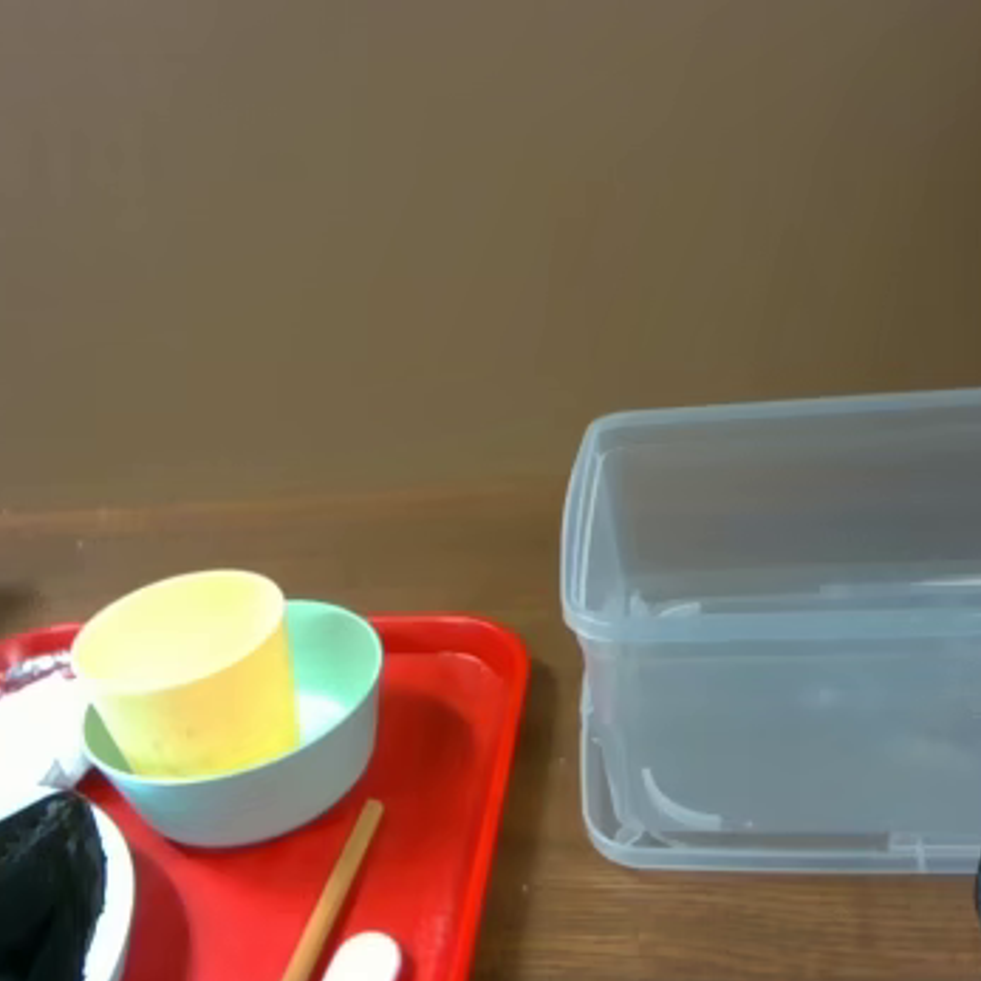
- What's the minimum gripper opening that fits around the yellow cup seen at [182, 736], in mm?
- 66 mm
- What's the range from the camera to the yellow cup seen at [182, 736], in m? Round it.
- 0.31 m
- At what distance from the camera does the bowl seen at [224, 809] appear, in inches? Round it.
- 13 in
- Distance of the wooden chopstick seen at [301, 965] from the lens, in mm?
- 293 mm
